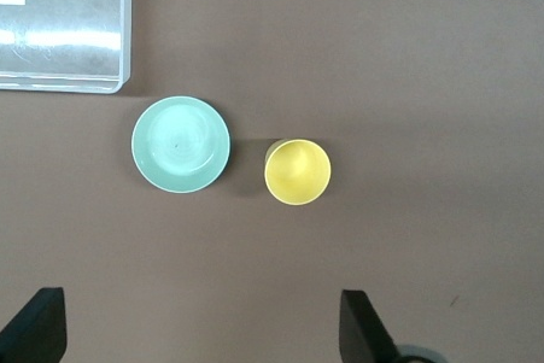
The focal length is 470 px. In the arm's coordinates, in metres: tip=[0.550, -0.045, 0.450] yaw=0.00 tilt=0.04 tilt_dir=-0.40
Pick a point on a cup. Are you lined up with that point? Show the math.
Cup: at (296, 163)
Where the gripper would land: (211, 154)
Error right in the image ≈ 0.108 m
Error up in the image ≈ -0.013 m
Image right, in the arm's axes = (cos(yaw), sin(yaw)) = (cos(0.00), sin(0.00)) = (1.000, 0.000)
Image up, in the arm's axes = (-sin(yaw), cos(yaw)) = (0.000, 1.000)
Move = error right × image right + error up × image up = 0.108 × (1.000, 0.000) + (-0.013) × (0.000, 1.000) = (0.108, -0.013) m
Goal = tip + move = (0.550, -0.045) + (0.108, -0.013) = (0.658, -0.058) m
Distance to move = √(0.108² + (-0.013)²) = 0.109 m
Lined up (within 0.02 m)? 0.109 ≥ 0.02, so no
